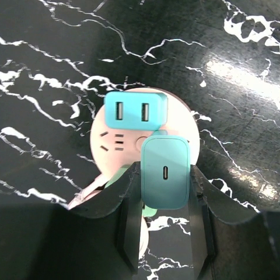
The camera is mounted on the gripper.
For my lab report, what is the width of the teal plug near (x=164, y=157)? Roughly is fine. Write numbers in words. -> Three centimetres
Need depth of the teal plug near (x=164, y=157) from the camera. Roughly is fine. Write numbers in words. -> Thirteen centimetres
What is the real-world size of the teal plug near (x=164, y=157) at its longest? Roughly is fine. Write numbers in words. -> Four centimetres
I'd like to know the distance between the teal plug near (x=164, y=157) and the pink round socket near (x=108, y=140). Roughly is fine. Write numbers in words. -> Ten centimetres
